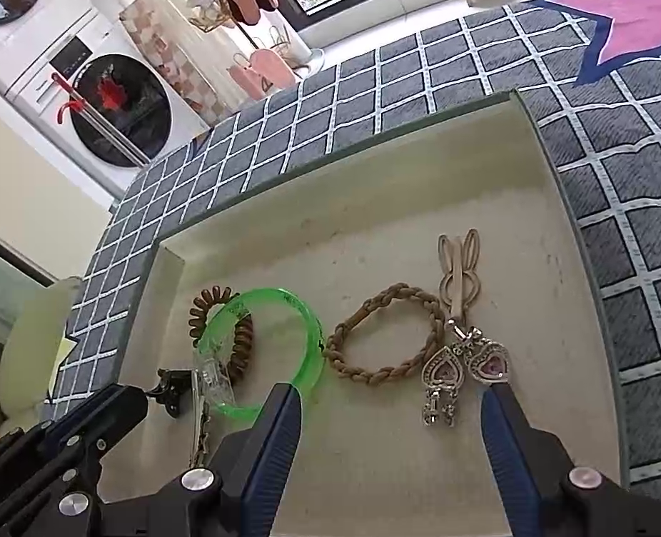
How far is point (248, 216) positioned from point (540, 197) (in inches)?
7.55

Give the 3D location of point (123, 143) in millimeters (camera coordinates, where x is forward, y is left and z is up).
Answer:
(1261, 671, 397)

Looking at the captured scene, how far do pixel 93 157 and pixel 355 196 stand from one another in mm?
1492

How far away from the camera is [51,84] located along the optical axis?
4.091 ft

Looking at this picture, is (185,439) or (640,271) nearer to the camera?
(640,271)

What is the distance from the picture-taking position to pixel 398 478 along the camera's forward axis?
0.546 feet

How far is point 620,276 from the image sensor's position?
15.8 centimetres

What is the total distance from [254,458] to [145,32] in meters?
1.988

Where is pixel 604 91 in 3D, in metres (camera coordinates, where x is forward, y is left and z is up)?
(0.214, -0.163, 0.111)

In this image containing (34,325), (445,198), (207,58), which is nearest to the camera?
(445,198)

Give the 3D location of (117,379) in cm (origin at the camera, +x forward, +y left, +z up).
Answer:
(27.5, 15.1, -7.5)

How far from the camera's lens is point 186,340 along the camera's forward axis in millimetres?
300

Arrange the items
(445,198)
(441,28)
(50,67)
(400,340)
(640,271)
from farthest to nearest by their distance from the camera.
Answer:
(50,67), (441,28), (445,198), (400,340), (640,271)

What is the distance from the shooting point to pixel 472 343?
17.5 centimetres

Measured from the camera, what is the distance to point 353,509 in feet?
0.555

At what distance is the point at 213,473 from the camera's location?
3.13 inches

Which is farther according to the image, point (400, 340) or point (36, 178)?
point (36, 178)

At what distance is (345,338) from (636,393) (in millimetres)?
137

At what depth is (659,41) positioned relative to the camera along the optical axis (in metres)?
0.209

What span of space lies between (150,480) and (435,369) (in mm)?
201

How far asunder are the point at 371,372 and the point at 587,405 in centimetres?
9.6

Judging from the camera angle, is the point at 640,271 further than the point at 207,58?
No

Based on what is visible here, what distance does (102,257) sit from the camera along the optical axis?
49.3 centimetres
